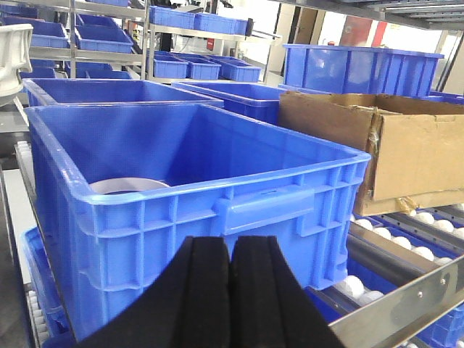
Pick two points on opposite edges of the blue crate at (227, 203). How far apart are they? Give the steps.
Real size ≈ 41.5 cm
Edge pixels: (41, 224), (357, 189)
Apparent size = √((357 - 41)² + (224 - 189)²) = 318 px
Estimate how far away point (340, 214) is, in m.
0.414
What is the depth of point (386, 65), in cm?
114.7
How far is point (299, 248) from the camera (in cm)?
39.7
